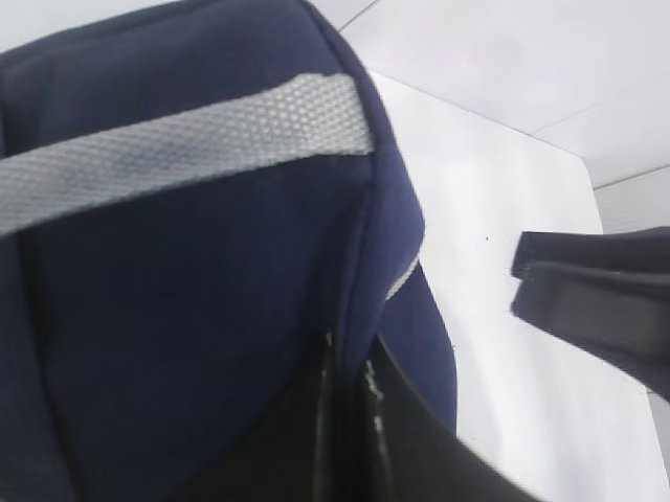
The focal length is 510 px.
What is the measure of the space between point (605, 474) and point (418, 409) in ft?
2.214

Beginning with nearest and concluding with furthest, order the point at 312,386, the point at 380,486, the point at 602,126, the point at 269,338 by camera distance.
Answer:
the point at 380,486 < the point at 312,386 < the point at 269,338 < the point at 602,126

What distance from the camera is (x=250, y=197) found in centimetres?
12.1

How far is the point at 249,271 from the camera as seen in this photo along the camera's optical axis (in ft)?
0.397

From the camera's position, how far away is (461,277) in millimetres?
539

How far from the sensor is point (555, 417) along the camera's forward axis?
0.584 meters

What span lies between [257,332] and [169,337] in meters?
0.021

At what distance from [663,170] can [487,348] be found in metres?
0.635

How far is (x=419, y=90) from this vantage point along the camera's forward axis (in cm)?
58.4

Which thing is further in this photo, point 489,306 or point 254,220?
point 489,306

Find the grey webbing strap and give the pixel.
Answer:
[188, 145]

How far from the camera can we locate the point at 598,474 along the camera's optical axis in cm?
61.2

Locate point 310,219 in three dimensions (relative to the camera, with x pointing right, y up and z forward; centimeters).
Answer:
(-0.6, 0.4, 12.0)

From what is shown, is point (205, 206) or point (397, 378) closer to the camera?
point (397, 378)

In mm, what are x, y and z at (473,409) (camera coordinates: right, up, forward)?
(132, -166, 492)

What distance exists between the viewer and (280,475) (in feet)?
0.215

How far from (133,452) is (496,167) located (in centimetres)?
60.8

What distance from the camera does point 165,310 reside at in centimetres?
12.2
